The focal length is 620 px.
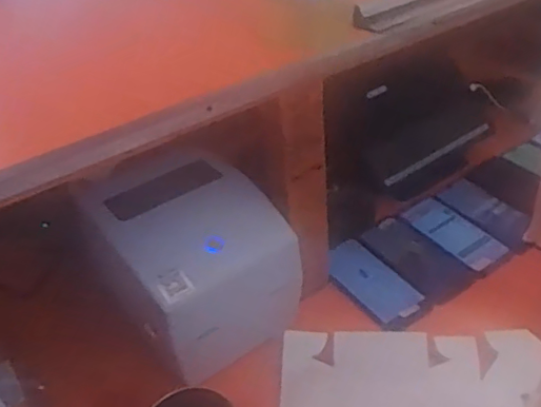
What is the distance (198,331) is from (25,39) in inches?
20.85

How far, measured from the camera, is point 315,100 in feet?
2.14

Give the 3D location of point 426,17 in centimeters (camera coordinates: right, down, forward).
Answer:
(17.8, -21.2, 70.1)

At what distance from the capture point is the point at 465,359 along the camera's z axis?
690 mm

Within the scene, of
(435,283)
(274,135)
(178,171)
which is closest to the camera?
(274,135)

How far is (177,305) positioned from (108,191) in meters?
0.15

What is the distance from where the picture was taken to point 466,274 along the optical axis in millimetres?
806

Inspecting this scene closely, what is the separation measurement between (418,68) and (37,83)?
580 millimetres

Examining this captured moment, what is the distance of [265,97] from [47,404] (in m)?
0.40

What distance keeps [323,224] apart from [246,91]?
0.22 metres

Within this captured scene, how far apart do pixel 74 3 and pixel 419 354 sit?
706 millimetres

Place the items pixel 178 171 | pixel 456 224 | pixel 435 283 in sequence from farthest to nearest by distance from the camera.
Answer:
1. pixel 456 224
2. pixel 435 283
3. pixel 178 171

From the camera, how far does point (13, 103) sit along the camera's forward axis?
93.3 centimetres

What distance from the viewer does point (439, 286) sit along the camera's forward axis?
79.8 centimetres

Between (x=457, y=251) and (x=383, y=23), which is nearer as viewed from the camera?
(x=383, y=23)

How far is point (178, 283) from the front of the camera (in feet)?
2.05

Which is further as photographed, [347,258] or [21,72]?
[21,72]

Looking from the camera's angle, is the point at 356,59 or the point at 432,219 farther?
the point at 432,219

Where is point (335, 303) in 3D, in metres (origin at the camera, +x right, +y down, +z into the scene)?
(0.082, 0.127, 0.779)

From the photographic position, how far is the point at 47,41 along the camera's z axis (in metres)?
0.96

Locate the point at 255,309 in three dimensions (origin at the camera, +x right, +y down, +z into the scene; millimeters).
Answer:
(-16, 117, 685)

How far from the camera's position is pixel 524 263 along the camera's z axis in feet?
2.67

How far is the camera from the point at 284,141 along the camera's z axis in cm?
64.9
